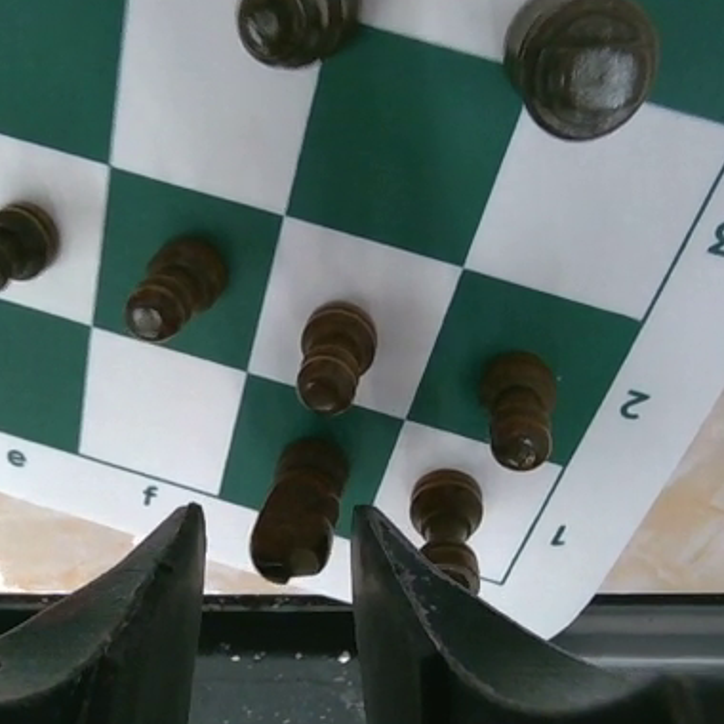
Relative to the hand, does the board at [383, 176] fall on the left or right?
right
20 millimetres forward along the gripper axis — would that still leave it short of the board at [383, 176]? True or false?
true
